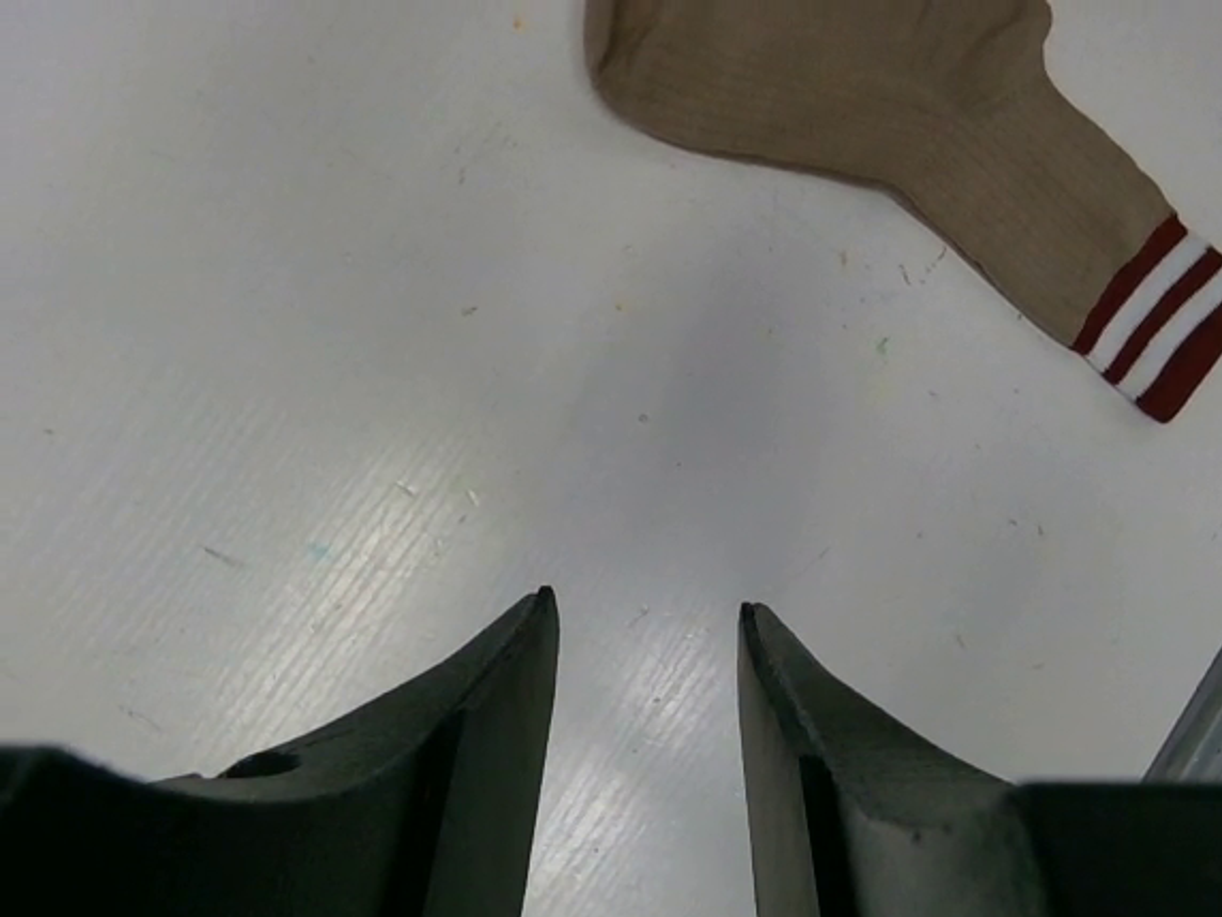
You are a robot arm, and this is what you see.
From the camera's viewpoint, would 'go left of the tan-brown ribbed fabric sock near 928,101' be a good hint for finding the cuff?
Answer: no
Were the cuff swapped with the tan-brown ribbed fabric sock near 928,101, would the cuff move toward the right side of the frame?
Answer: no
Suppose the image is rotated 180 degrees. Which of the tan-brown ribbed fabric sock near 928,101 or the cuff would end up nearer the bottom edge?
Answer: the tan-brown ribbed fabric sock
